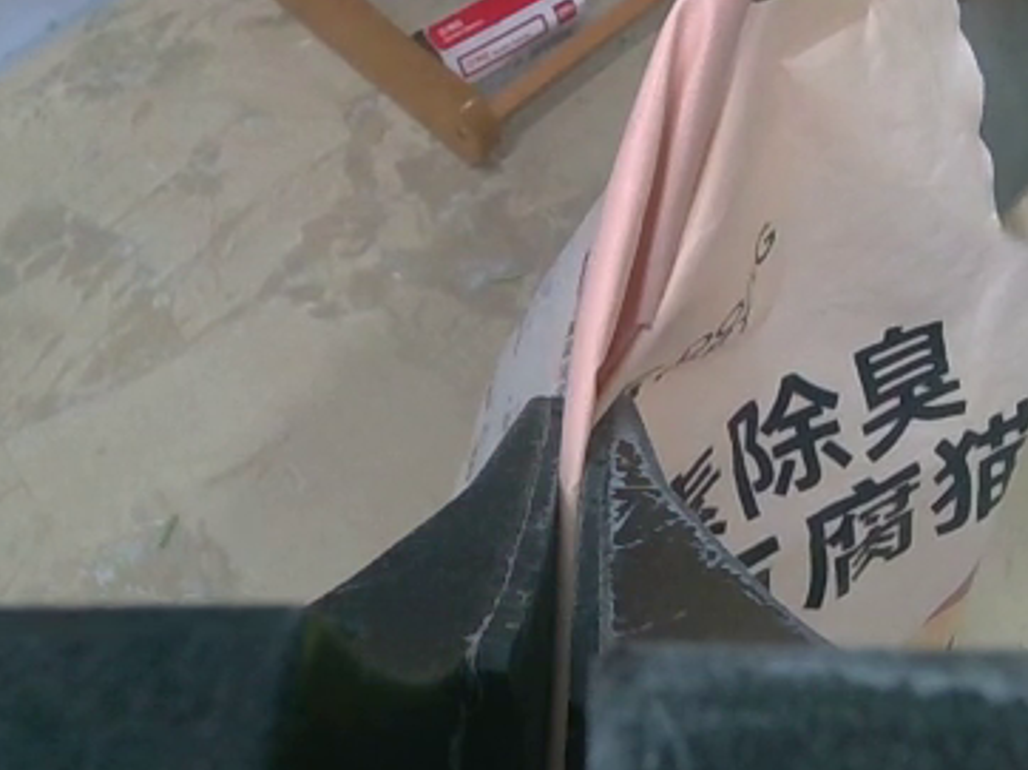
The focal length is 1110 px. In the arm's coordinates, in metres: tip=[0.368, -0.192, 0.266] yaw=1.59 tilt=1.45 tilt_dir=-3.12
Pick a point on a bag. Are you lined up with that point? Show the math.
Bag: pixel (805, 285)
Spot straight below the gripper: (583, 425)
Offset right in the picture ≈ 0.034 m
Offset up in the picture ≈ 0.032 m
Picture right, in the arm's axes = (cos(yaw), sin(yaw)) = (cos(1.59), sin(1.59)) = (-0.019, 1.000)
Picture up, in the arm's axes = (-sin(yaw), cos(yaw)) = (-1.000, -0.019)
Move = offset right · picture right + offset up · picture up = 0.034 · (-0.019, 1.000) + 0.032 · (-1.000, -0.019) = (-0.033, 0.033) m
Target = tip + move = (0.368, -0.192) + (-0.033, 0.033) = (0.335, -0.159) m
Distance to move = √((-0.033)² + 0.033²) = 0.047 m
Lined up (within 0.02 m)? 0.047 ≥ 0.02, so no
